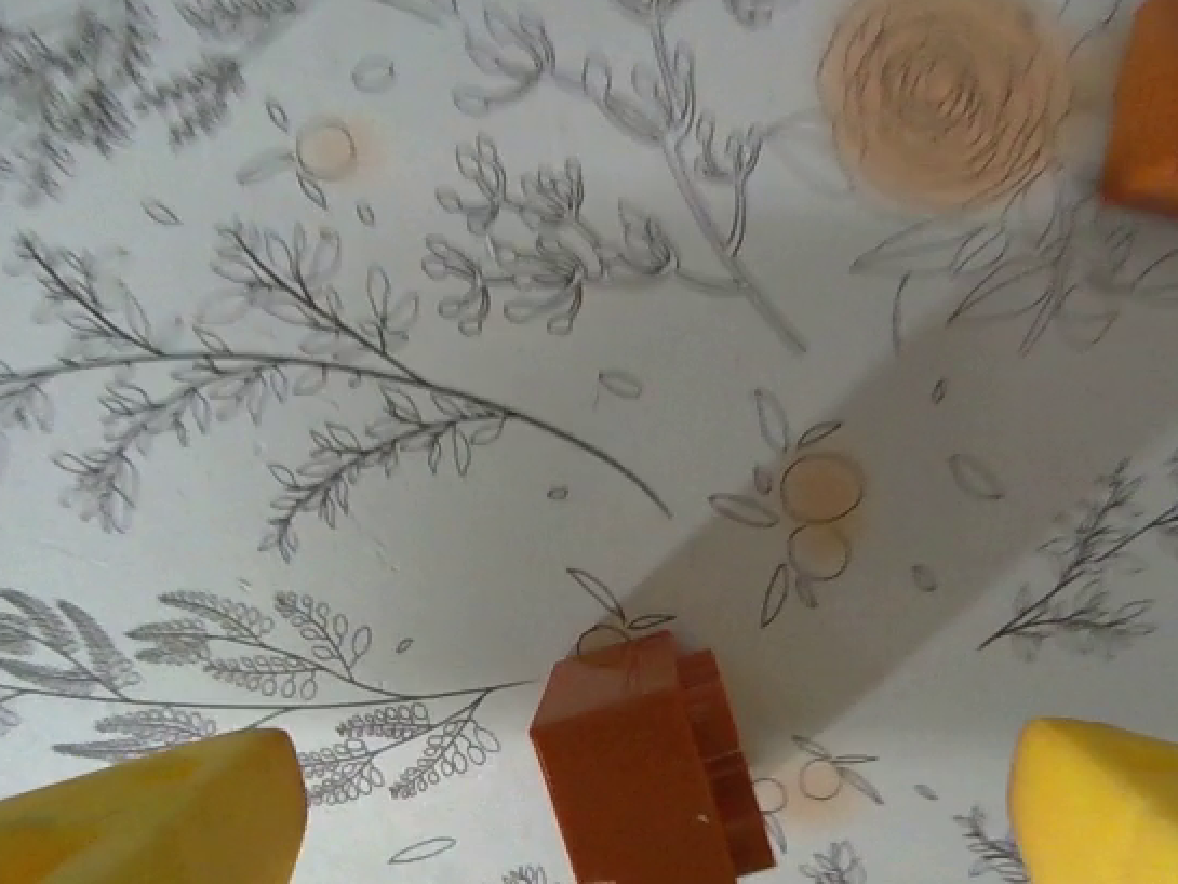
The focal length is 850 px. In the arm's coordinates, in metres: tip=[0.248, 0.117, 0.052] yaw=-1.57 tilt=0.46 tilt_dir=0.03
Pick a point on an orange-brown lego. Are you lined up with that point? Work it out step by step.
Orange-brown lego: pixel (647, 805)
Spot straight below the gripper: (658, 743)
Gap right in the image ≈ -0.001 m
Gap up in the image ≈ -0.007 m
Image right, in the arm's axes = (cos(yaw), sin(yaw)) = (cos(-1.57), sin(-1.57)) = (0.001, -1.000)
Image up, in the arm's axes = (-sin(yaw), cos(yaw)) = (1.000, 0.001)
Move = gap right · image right + gap up · image up = -0.001 · (0.001, -1.000) + (-0.007) · (1.000, 0.001) = (-0.007, 0.001) m
Goal = tip + move = (0.248, 0.117) + (-0.007, 0.001) = (0.241, 0.118) m
Distance to move = √((-0.007)² + 0.001²) = 0.007 m
Lined up (within 0.02 m)? 0.007 < 0.02, so yes
